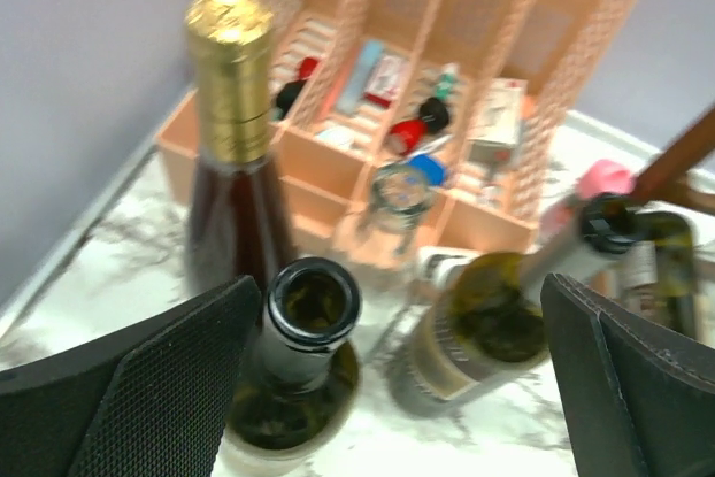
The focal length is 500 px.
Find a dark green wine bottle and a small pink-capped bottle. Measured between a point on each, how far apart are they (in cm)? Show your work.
Dark green wine bottle: at (656, 274), depth ≈ 48.7 cm
Small pink-capped bottle: at (606, 178), depth ≈ 45.8 cm
Difference across the image ≈ 11.0 cm
Depth difference = 48.7 - 45.8 = 2.9 cm
Straight-line distance = √(difference across the image² + depth difference²) = √(11.0² + 2.9²) = 11.4 cm
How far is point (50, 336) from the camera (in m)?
0.385
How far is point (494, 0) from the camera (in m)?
0.558
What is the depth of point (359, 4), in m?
0.550
